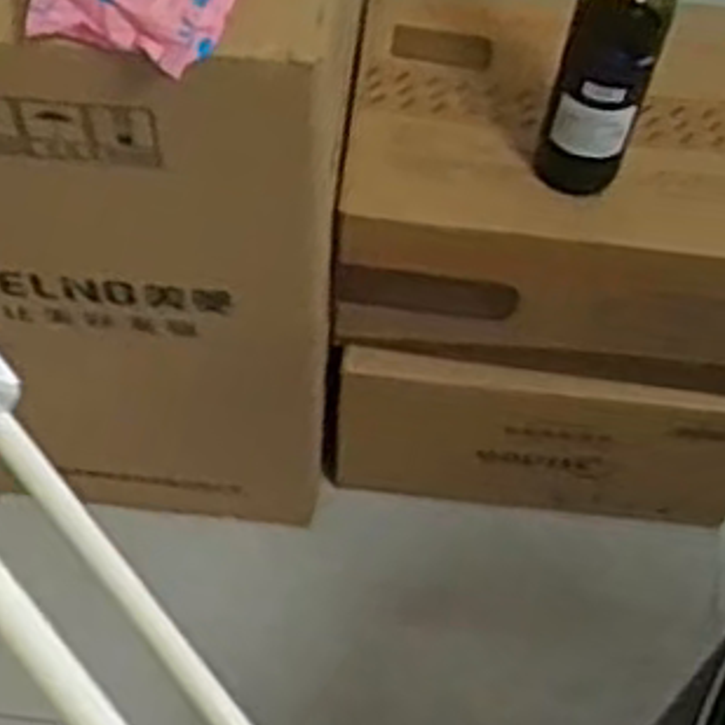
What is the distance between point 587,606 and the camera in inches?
61.94

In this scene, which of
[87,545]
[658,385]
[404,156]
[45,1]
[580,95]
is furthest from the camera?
[658,385]

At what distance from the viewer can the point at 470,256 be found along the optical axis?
1282 millimetres

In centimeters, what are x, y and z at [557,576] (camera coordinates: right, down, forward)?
(21.4, 23.7, 161.2)

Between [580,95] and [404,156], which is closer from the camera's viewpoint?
[580,95]

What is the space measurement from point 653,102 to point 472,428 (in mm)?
404

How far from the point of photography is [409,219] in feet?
4.112

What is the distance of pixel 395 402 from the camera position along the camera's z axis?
1488 millimetres

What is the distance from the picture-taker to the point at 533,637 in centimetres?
159.4

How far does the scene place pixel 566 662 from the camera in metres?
1.566

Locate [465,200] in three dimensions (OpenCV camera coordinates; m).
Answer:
(0.089, -0.141, 1.261)

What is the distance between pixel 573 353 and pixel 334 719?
0.584m

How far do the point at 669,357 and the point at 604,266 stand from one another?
157 millimetres

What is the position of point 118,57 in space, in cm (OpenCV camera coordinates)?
(-16.2, -20.3, 93.9)

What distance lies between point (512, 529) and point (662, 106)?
556 millimetres

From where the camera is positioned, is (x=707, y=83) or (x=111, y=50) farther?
(x=707, y=83)

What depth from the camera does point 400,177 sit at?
4.176 ft

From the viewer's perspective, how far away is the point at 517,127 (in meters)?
1.329

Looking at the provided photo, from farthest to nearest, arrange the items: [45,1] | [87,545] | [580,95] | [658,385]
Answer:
[658,385] > [580,95] > [45,1] > [87,545]

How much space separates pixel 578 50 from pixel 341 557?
781 mm

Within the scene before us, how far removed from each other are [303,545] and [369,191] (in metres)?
0.608

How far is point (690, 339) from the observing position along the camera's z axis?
132.3cm

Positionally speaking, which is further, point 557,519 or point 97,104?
point 557,519
